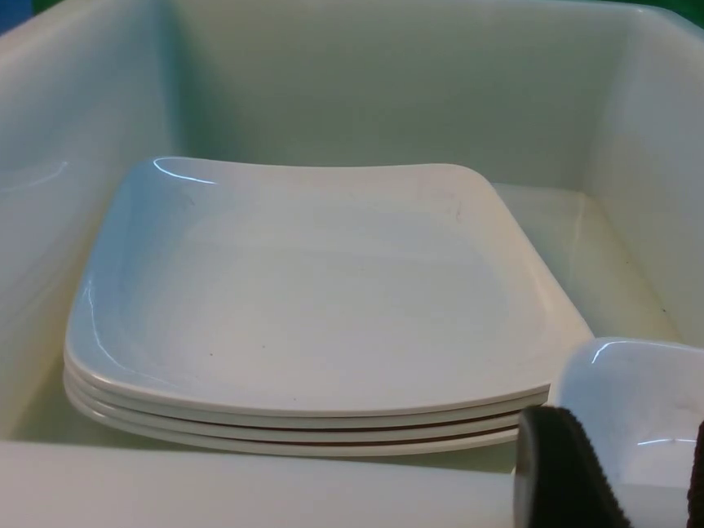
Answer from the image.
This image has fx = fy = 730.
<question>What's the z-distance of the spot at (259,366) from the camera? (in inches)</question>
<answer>12.7 in.</answer>
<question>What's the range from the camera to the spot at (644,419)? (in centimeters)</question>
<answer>26.5 cm.</answer>
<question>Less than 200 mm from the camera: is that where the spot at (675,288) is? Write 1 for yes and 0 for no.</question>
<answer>0</answer>
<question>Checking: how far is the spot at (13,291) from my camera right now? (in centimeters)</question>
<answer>33.0 cm.</answer>
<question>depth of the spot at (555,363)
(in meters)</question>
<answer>0.319 m.</answer>
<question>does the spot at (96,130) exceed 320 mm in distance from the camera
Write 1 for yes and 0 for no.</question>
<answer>1</answer>
